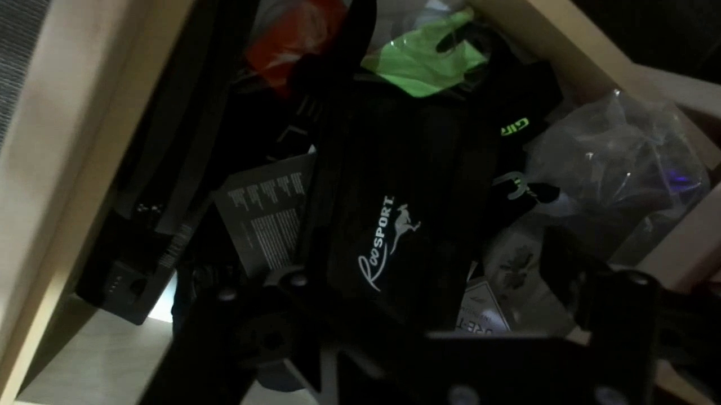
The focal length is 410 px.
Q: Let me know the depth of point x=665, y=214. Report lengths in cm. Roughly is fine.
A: ~23 centimeters.
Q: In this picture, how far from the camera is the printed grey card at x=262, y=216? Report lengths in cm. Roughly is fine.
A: ~26 centimeters.
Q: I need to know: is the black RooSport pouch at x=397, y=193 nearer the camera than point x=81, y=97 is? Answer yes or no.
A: No.
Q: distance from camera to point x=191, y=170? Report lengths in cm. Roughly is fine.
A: ~20 centimeters.
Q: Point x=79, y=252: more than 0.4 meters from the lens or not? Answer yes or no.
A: No.
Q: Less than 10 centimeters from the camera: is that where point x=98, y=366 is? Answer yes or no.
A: No.
